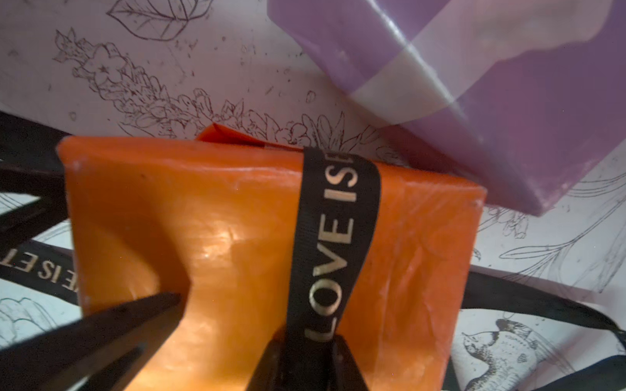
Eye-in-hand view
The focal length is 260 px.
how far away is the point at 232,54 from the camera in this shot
About 0.146m.

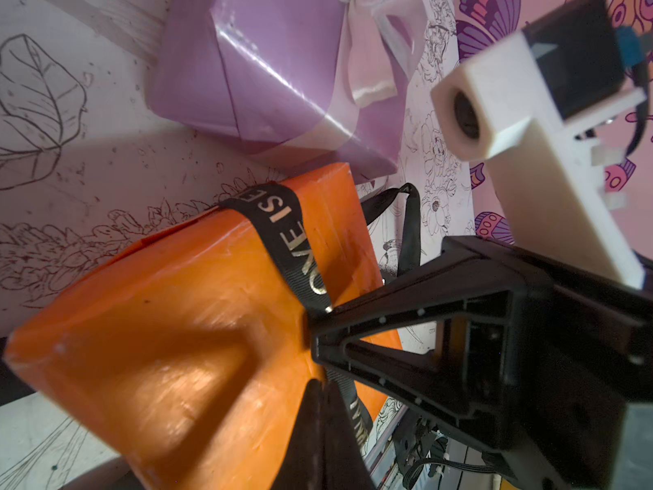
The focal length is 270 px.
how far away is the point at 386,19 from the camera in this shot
About 0.160m.

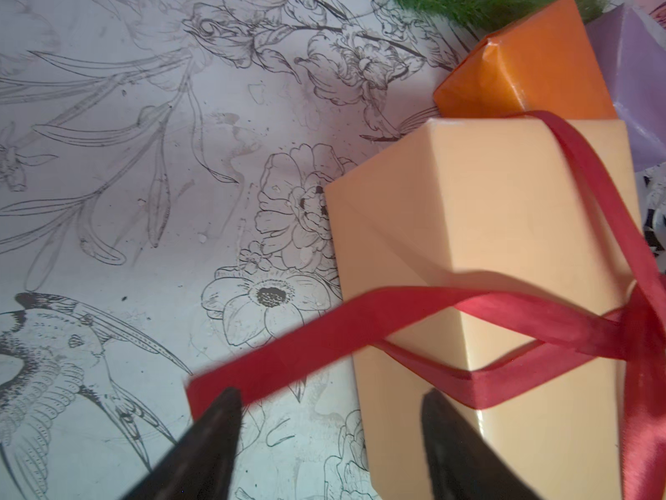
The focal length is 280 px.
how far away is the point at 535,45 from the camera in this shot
About 0.241m.

